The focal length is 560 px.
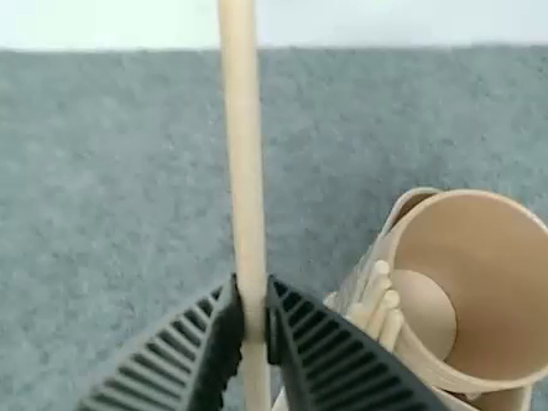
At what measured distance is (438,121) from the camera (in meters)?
0.41

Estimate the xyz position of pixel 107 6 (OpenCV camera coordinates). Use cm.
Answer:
(-12.0, -14.2, 40.1)

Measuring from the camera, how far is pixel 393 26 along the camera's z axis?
430 mm

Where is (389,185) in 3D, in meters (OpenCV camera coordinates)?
(0.079, -0.014, 0.385)

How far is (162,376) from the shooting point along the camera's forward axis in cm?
9.5

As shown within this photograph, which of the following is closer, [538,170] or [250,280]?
[250,280]

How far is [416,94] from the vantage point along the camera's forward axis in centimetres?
40.8

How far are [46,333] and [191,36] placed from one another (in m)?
0.23

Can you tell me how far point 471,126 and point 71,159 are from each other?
0.28 meters

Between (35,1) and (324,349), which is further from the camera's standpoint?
(35,1)

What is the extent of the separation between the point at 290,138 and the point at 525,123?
0.18 metres

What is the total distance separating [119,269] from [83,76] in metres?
0.14

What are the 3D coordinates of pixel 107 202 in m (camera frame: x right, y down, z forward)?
(-0.106, -0.002, 0.358)

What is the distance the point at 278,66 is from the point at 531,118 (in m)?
0.19

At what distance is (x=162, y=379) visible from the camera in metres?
0.09

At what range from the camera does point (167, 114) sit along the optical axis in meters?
0.38

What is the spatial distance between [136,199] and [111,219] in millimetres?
20

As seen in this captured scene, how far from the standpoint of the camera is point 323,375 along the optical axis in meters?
0.10

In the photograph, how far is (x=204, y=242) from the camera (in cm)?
36.2

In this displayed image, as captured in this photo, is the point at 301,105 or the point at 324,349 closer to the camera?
the point at 324,349

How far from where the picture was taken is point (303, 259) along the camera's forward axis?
1.185 ft
